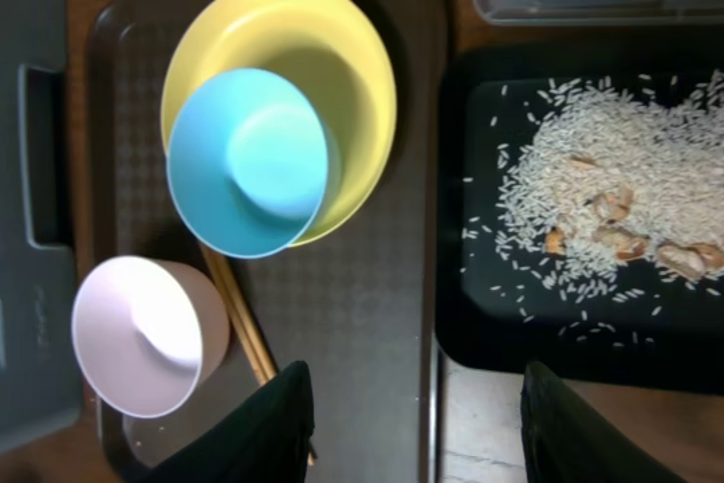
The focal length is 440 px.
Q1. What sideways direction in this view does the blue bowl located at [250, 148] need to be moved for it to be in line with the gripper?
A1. right

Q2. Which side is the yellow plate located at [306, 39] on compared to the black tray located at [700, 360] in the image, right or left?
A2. left

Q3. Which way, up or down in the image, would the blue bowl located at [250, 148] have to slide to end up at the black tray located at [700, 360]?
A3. down

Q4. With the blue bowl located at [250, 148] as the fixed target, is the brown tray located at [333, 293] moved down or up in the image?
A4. up

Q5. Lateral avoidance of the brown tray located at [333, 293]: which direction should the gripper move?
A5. right

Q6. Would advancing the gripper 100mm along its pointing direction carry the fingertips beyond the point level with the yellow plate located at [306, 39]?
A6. no

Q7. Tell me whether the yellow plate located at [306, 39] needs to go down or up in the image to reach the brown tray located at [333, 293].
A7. down

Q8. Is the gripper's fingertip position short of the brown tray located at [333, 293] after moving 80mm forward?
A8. yes

